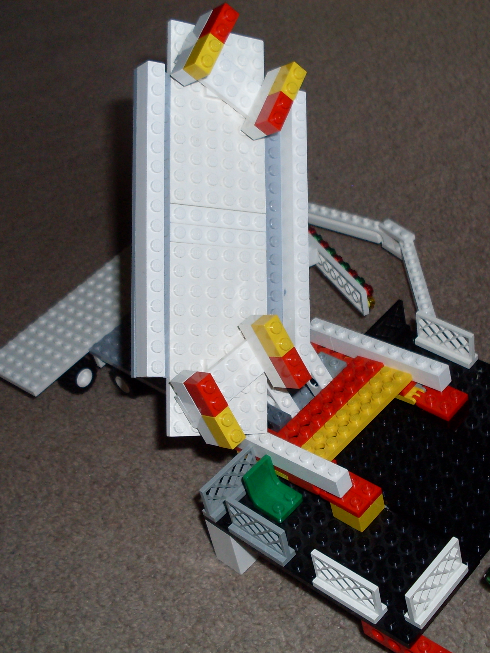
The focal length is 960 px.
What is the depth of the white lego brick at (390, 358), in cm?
45.6
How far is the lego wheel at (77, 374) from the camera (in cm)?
55.5
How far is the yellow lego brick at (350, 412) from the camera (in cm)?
42.7
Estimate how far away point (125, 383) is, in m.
0.540
